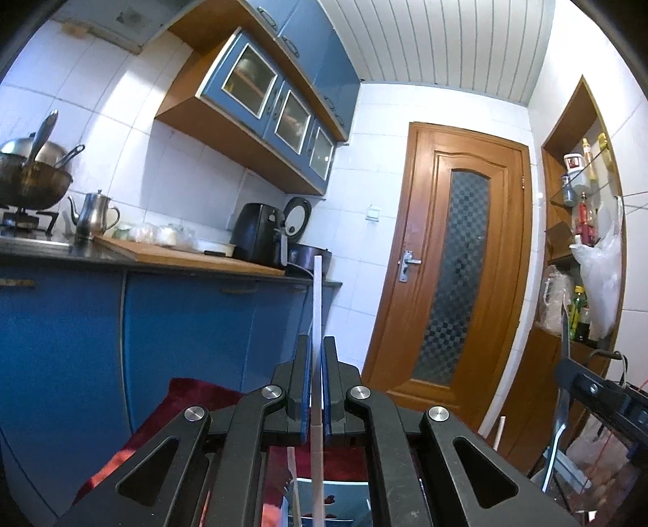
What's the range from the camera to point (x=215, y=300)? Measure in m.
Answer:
0.65 m
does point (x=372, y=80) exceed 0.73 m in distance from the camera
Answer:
yes
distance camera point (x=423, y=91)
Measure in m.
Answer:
1.35 m
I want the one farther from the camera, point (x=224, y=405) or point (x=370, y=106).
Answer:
point (x=370, y=106)
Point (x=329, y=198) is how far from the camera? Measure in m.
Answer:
1.59 m
